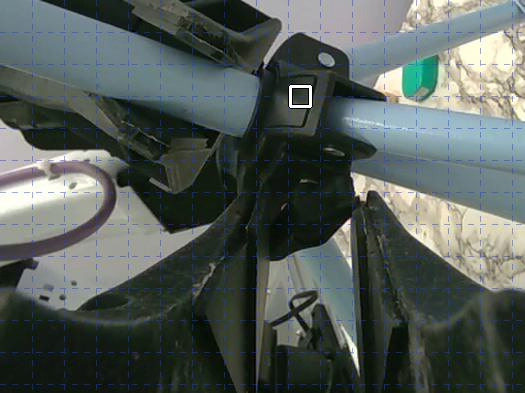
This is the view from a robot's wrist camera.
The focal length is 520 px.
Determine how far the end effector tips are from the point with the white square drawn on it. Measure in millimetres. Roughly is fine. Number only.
30
